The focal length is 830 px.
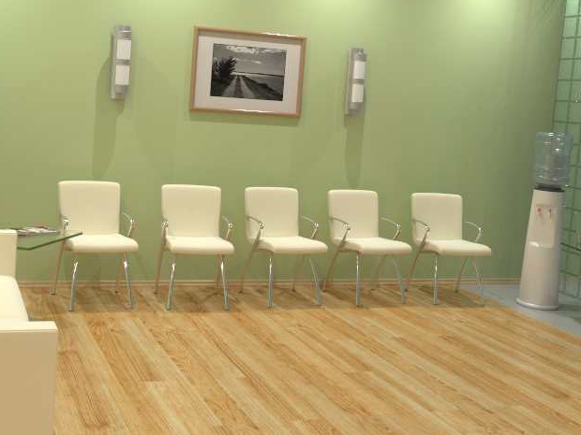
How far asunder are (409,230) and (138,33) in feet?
10.1

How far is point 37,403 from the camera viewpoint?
2.98m

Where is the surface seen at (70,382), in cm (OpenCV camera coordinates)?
(-120, 90, 454)

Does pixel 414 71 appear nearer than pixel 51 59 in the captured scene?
No

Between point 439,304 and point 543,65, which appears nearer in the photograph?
point 439,304

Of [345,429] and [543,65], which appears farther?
[543,65]

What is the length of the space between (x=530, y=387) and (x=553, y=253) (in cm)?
232

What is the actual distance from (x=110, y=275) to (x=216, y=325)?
1.29m

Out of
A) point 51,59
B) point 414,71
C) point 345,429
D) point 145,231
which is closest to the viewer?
point 345,429

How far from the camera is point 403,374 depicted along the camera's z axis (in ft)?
17.1

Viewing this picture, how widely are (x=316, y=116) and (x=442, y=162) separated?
1360 mm

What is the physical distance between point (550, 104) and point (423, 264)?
79.2 inches

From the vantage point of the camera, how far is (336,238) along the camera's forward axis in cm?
713

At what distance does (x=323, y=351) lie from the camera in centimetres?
553

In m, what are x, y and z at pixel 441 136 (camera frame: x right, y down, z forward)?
(1.39, -0.76, 7.75)

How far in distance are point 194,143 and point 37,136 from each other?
4.20 ft

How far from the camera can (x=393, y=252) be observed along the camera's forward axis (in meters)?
6.88

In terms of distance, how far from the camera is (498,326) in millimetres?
6571

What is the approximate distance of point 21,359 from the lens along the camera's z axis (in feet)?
9.62

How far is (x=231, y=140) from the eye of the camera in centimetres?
697

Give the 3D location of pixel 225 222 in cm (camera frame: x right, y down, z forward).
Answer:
(-56, 4, 706)

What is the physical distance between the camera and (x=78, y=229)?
634 centimetres

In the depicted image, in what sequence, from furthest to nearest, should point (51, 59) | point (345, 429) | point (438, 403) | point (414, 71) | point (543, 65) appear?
point (543, 65) > point (414, 71) > point (51, 59) > point (438, 403) > point (345, 429)
